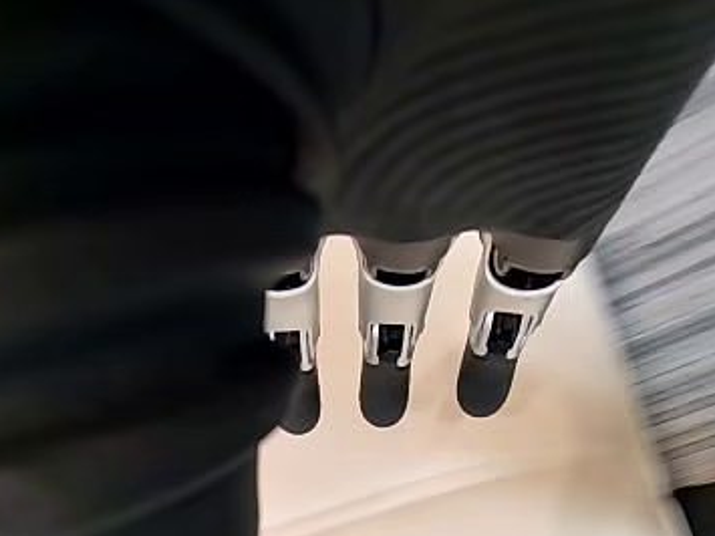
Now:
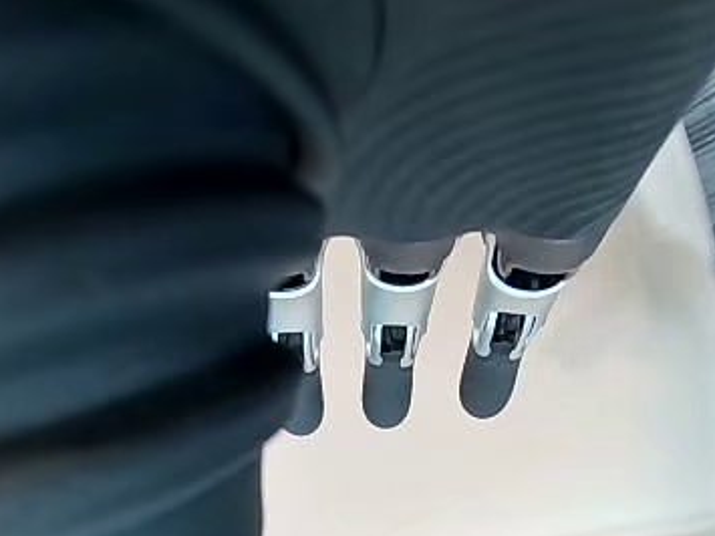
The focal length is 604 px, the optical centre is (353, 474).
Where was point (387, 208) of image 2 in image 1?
on the gripper
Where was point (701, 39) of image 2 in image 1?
on the gripper
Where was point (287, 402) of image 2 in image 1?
on the gripper
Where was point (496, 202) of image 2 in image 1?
on the gripper
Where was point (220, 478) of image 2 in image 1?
on the gripper
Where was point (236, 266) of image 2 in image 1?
on the gripper
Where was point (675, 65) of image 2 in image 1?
on the gripper
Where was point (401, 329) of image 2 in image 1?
on the gripper
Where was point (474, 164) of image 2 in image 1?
on the gripper
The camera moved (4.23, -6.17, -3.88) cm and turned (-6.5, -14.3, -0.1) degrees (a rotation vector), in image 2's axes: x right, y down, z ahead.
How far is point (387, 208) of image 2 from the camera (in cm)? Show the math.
Match in image 1: it moves with the camera, so can't triangulate
Depth by eye ≈ 8.3 cm
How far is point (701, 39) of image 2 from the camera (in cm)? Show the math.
Match in image 1: it moves with the camera, so can't triangulate
Depth by eye ≈ 6.6 cm
